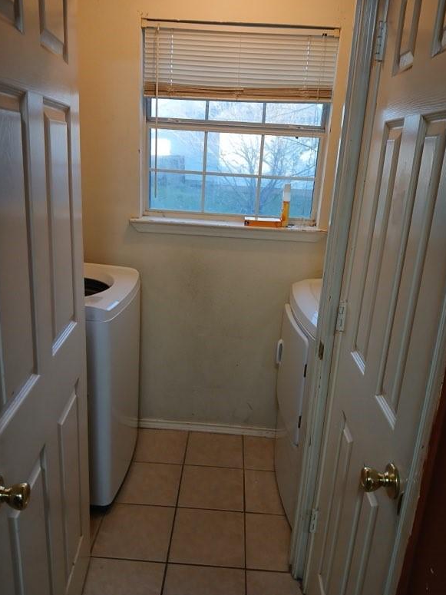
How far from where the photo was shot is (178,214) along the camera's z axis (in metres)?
2.30

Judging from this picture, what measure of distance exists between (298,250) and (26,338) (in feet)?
5.00

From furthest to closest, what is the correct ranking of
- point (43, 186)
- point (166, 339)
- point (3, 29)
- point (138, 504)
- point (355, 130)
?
1. point (166, 339)
2. point (138, 504)
3. point (355, 130)
4. point (43, 186)
5. point (3, 29)

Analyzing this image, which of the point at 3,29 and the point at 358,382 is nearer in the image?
the point at 3,29

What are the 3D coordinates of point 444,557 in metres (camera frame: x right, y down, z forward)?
(0.29, 0.34, 0.59)

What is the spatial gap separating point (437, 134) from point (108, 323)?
4.23 ft

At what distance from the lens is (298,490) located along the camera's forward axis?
5.44 ft

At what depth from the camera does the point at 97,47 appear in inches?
79.0

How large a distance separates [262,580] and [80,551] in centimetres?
67

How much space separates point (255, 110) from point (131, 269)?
0.95 metres

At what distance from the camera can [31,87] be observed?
2.99 ft

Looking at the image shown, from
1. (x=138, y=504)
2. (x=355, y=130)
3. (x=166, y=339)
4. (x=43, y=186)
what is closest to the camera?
(x=43, y=186)

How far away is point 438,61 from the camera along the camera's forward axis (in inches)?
31.5

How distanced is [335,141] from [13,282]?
1695 millimetres

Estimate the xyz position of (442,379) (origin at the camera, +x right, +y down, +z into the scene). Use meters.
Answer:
(0.33, 0.12, 0.68)

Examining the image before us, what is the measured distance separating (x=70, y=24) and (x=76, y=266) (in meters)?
0.63

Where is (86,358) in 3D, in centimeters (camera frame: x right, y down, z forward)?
(-49, 22, 166)

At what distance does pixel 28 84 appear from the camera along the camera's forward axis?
0.89 metres

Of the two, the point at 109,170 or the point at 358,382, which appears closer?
the point at 358,382

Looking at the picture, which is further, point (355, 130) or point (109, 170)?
point (109, 170)

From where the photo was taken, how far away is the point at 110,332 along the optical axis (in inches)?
68.7

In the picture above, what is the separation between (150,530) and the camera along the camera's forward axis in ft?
6.17

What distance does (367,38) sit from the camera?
117 cm
